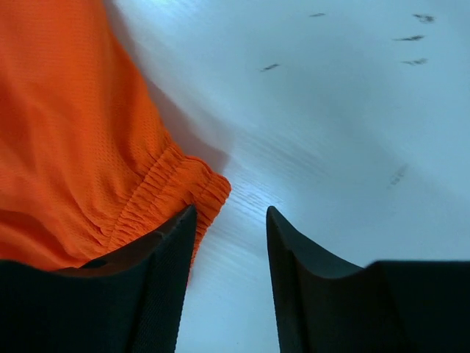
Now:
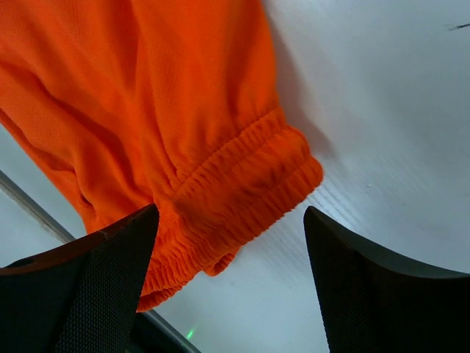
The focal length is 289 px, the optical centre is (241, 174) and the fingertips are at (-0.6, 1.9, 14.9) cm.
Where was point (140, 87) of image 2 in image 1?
[41, 166]
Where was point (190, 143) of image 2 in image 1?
[104, 201]
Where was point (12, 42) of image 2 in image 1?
out of view
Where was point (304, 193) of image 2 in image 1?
[217, 209]
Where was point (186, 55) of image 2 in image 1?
[73, 126]
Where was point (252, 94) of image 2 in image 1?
[143, 142]
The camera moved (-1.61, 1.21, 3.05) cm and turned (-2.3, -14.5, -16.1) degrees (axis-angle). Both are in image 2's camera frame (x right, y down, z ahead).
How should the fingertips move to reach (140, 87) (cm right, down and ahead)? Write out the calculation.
Match in image 1: (41, 166)
Lens distortion: small
Without the rotation = (41, 166) rotated by (2.3, 14.5, 16.1) degrees = (143, 117)
Disparity in y = 117 - 87 = 30 px
Pixels from centre = 117 - 174 = -57 px
Depth = (focal length · move down - pixels from centre · move ahead) / disparity = (289 · 1.21 - (-57) · 3.05) / 30 = (349.69 - (-173.85)) / 30 = 523.54 / 30 = 17.5 cm
Right of the camera = (x - centre x) · depth / focal length = (140 - 241) · 17.5 / 289 = -6.1 cm
Down from the camera = (y - centre y) · depth / focal length = (87 - 174) · 17.5 / 289 = -5.3 cm
Offset = (right, down, depth) - fingertips = (-6.1, -5.3, 17.5) - (-0.6, 1.9, 14.9) = (-5.5, -7.2, 2.6) cm
If I closed now, would that point be between the fingertips? no
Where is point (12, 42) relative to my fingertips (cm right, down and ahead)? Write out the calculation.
Match in image 1: out of view, so can't triangulate
Depth ≈ 18.4 cm
Right of the camera ≈ -14.7 cm
Down from the camera ≈ -8.5 cm
Offset = (right, down, depth) - fingertips = (-14.7, -8.5, 18.4) - (-0.6, 1.9, 14.9) = (-14.1, -10.4, 3.5) cm
If I closed now, would that point be between the fingertips? no
